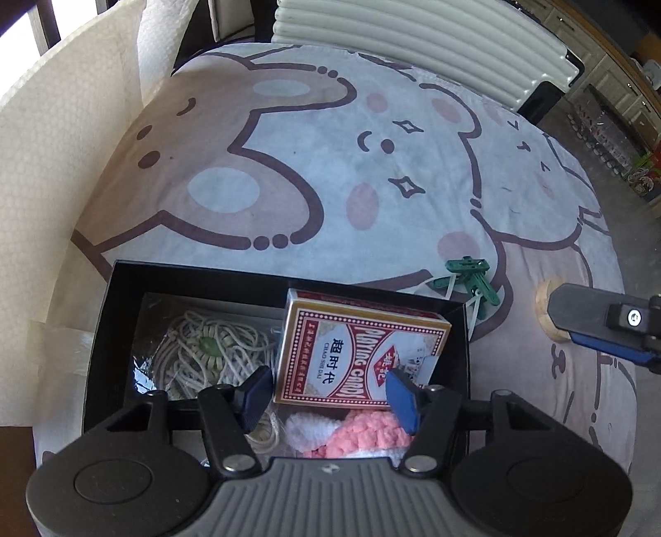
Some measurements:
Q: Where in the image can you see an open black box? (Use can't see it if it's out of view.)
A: (289, 281)
